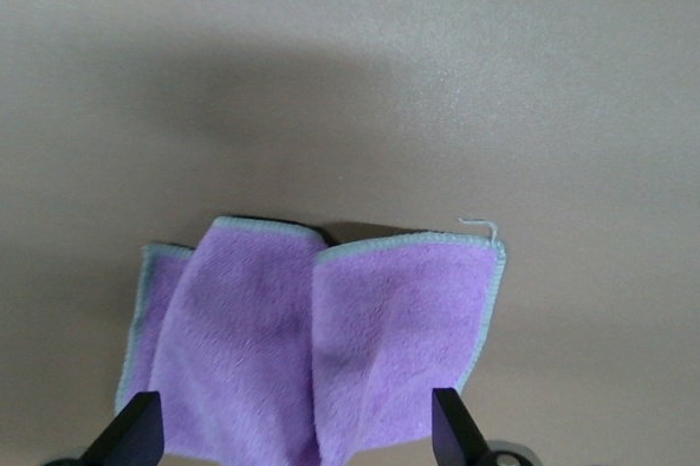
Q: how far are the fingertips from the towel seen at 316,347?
3.8cm
